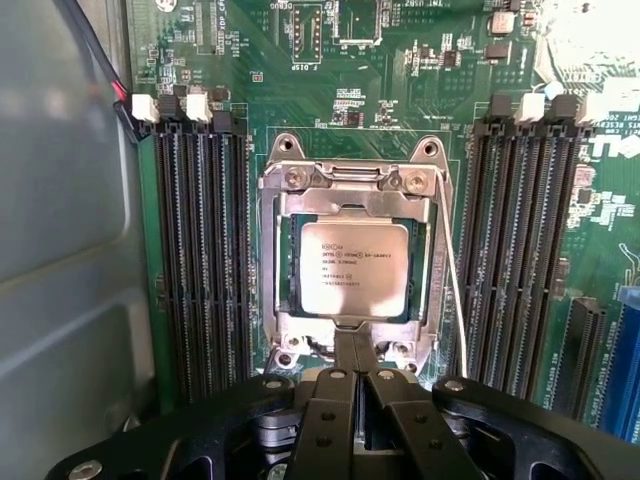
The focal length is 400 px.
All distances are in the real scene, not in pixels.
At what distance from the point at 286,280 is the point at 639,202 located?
14.2 cm

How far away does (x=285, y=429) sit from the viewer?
0.321 feet

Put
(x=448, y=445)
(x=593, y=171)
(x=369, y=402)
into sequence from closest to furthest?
1. (x=448, y=445)
2. (x=369, y=402)
3. (x=593, y=171)

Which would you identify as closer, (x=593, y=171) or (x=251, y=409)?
(x=251, y=409)

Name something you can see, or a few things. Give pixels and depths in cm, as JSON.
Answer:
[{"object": "green motherboard", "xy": [401, 90], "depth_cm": 14.9}, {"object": "small flat square cpu", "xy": [356, 256], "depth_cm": 15.8}]

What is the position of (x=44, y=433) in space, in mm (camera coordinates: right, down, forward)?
(-91, 63, 129)

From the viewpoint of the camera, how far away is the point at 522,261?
0.515 ft

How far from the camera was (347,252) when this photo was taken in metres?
0.16

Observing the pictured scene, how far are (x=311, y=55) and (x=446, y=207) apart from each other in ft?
0.26

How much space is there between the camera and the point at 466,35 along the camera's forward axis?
5.61 inches

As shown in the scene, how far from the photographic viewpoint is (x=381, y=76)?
0.15 m

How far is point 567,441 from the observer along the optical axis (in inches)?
3.02

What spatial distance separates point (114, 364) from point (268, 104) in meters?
0.13

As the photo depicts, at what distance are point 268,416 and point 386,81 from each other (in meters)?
0.12

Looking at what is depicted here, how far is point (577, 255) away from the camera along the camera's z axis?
0.16m

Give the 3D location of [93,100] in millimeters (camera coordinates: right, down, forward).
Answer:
(-81, -52, 140)

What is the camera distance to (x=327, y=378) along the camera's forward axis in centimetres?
10.9

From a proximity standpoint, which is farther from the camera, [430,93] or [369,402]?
[430,93]
